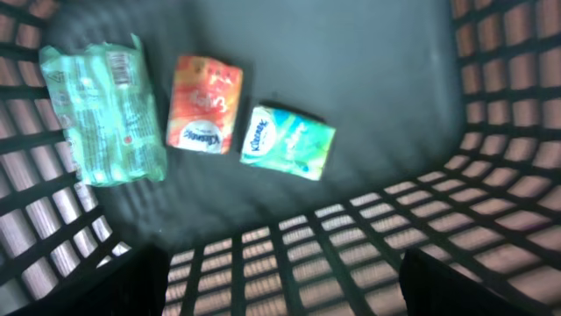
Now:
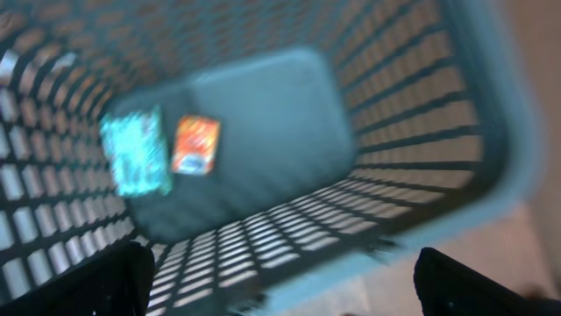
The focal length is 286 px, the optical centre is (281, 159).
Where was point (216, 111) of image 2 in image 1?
[238, 48]
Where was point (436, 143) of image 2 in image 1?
out of view
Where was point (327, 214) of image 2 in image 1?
hidden
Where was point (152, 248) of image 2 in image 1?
hidden
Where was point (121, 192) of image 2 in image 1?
[86, 178]
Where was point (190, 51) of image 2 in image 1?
out of view
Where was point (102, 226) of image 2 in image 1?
[43, 255]
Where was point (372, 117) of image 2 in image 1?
[528, 76]
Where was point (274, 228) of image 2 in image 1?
[342, 285]
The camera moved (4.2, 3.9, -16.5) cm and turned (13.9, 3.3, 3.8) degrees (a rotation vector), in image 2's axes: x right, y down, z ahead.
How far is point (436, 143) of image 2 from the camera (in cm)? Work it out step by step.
Same point in image 1: out of view, so can't triangulate
Depth by eye ≈ 29.9 cm
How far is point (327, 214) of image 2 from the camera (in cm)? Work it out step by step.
Same point in image 1: hidden, so can't triangulate
Depth by eye ≈ 30.9 cm
